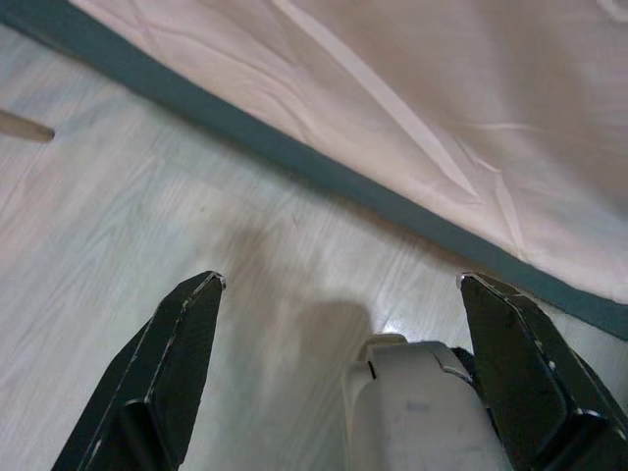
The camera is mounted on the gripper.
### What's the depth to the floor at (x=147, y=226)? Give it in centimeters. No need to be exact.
49 cm

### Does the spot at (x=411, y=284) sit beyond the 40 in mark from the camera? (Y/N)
N

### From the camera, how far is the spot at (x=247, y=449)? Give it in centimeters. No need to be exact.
45 cm

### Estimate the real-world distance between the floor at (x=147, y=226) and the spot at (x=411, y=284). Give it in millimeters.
332 mm

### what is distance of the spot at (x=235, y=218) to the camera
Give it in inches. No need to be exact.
20 in

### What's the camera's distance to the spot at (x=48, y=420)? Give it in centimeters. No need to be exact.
46 cm

